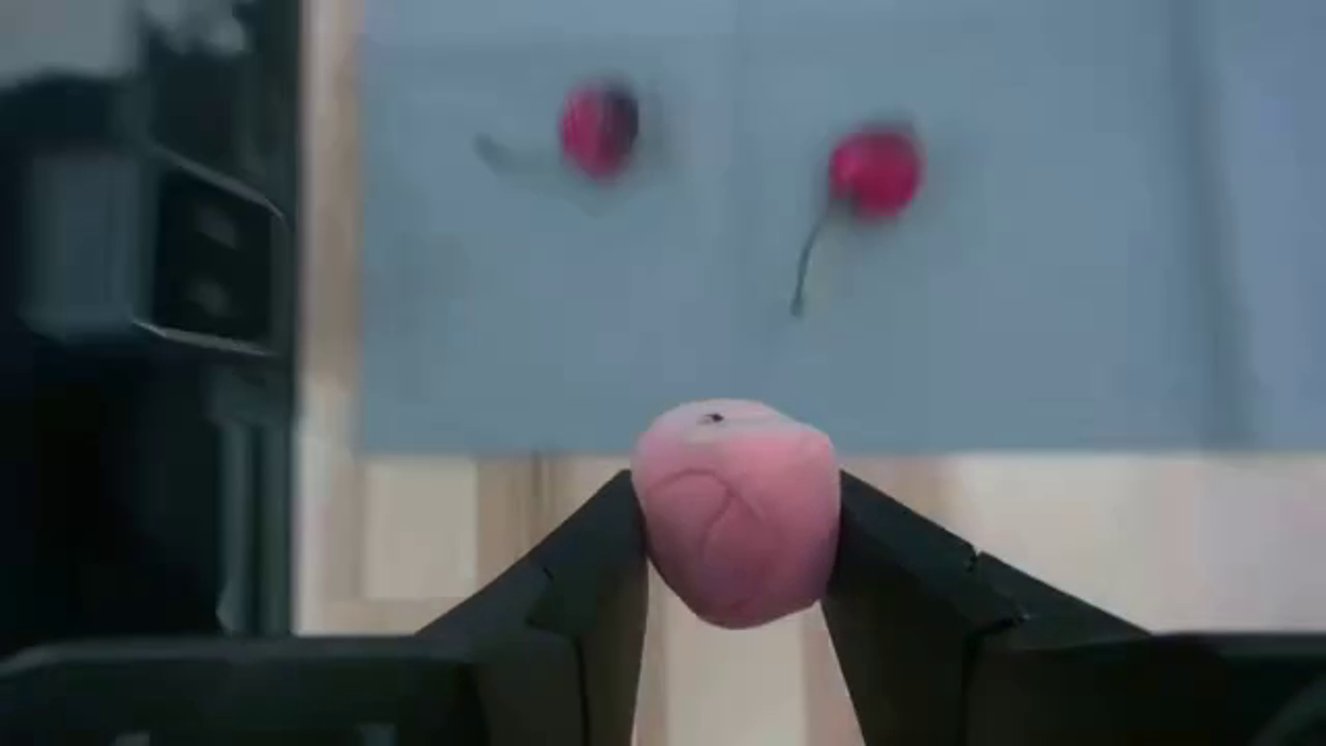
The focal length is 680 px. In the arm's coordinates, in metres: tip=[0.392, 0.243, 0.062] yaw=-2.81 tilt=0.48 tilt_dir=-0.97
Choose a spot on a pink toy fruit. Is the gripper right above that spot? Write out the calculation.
Pink toy fruit: at (738, 508)
Spot straight below the gripper: (729, 490)
Error right in the image ≈ 0.003 m
Error up in the image ≈ -0.001 m
Image right, in the arm's axes = (cos(yaw), sin(yaw)) = (cos(-2.81), sin(-2.81)) = (-0.946, -0.326)
Image up, in the arm's axes = (-sin(yaw), cos(yaw)) = (0.326, -0.946)
Move = error right · image right + error up · image up = 0.003 · (-0.946, -0.326) + (-0.001) · (0.326, -0.946) = (-0.003, 0.000) m
New position = tip + move = (0.392, 0.243) + (-0.003, 0.000) = (0.389, 0.243) m
Distance to move = √((-0.003)² + 0.000²) = 0.003 m
Lined up (within 0.02 m)? 0.003 < 0.02, so yes
